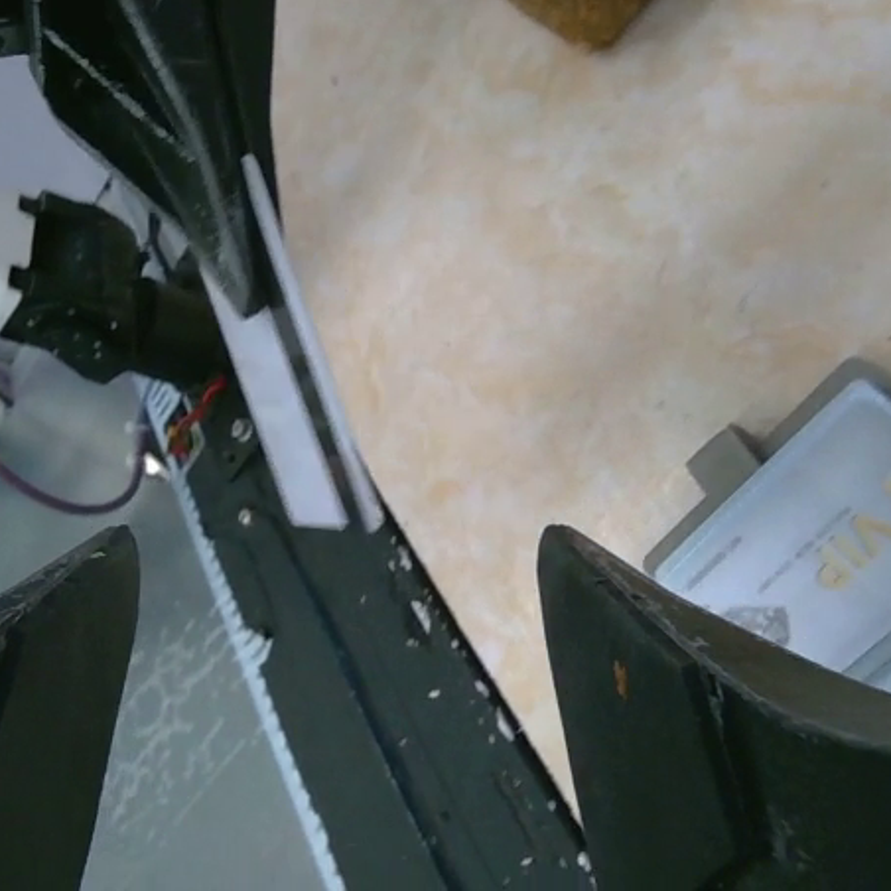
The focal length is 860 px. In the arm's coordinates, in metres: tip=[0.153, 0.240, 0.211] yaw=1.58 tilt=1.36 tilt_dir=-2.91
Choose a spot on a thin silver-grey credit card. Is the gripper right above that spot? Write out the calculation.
Thin silver-grey credit card: at (868, 515)
Going straight down, the gripper lands at: (775, 653)
Gap right in the picture ≈ 0.041 m
Gap up in the picture ≈ 0.036 m
Picture right, in the arm's axes = (cos(yaw), sin(yaw)) = (cos(1.58), sin(1.58)) = (-0.009, 1.000)
Picture up, in the arm's axes = (-sin(yaw), cos(yaw)) = (-1.000, -0.009)
Move = gap right × picture right + gap up × picture up = 0.041 × (-0.009, 1.000) + 0.036 × (-1.000, -0.009) = (-0.036, 0.041) m
New position = tip + move = (0.153, 0.240) + (-0.036, 0.041) = (0.117, 0.281) m
Distance to move = √((-0.036)² + 0.041²) = 0.055 m
Lined up (within 0.02 m)? 0.055 ≥ 0.02, so no
